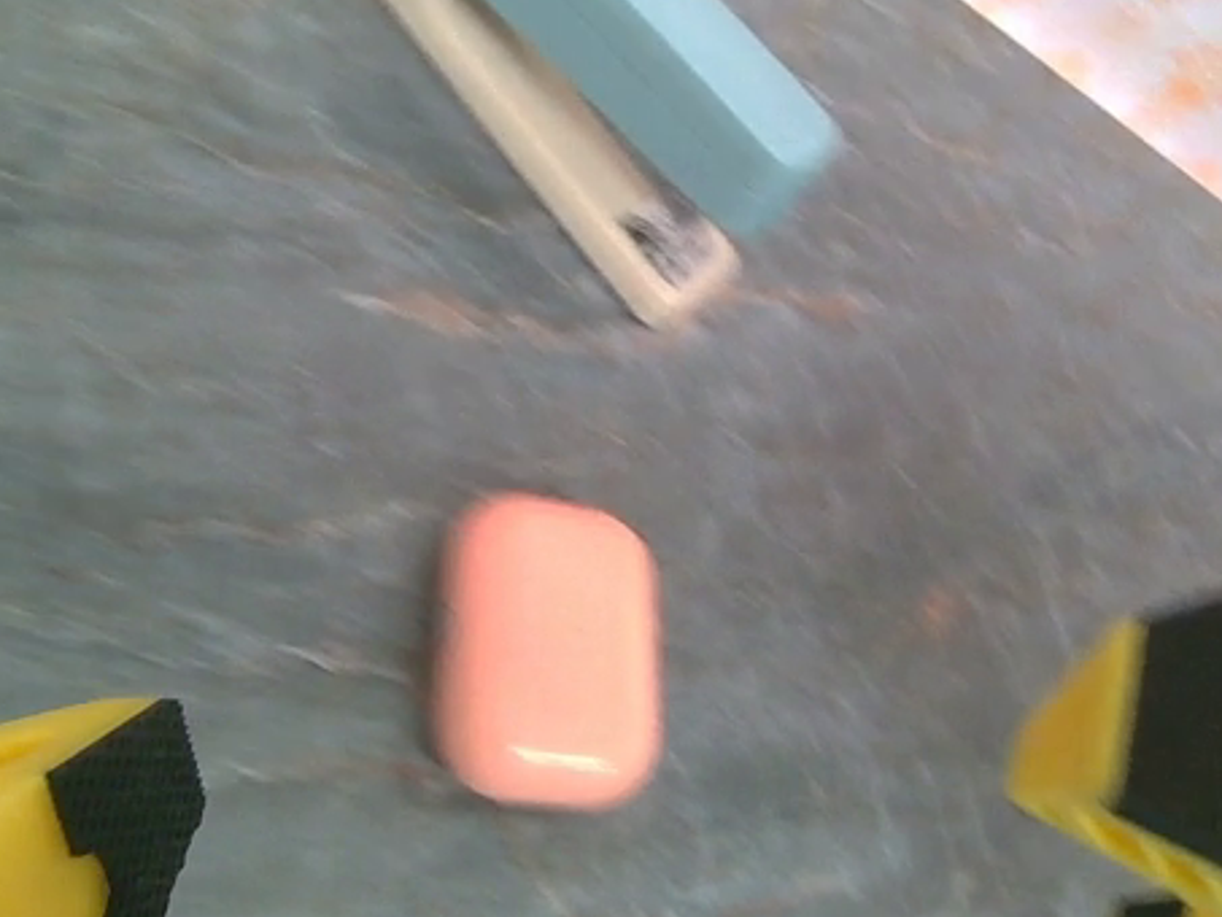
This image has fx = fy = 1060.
Hey, can you tell me if the charging case near 546,645 is narrower than 80 mm? Return JSON. -> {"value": true}
To get to the charging case near 546,645, what vertical direction in the photo does the stapler need to move in? Return JSON. -> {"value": "down"}
